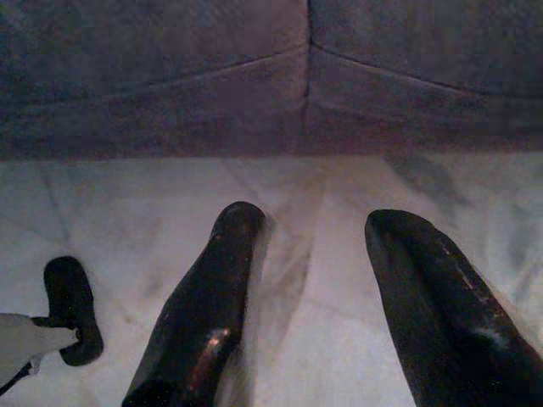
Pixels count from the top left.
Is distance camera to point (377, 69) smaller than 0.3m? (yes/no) yes
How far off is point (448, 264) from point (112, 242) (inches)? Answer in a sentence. Going straight from point (112, 242) to point (448, 264) covers 25.5in.
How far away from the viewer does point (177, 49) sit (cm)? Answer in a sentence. The range from the camera to point (177, 49) is 20.3cm.
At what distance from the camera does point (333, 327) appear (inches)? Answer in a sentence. The estimated depth of point (333, 327) from the camera is 24.3in.
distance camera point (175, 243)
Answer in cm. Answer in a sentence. Measured from the camera, point (175, 243) is 62.4cm away.
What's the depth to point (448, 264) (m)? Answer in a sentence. The camera sees point (448, 264) at a depth of 0.069m.
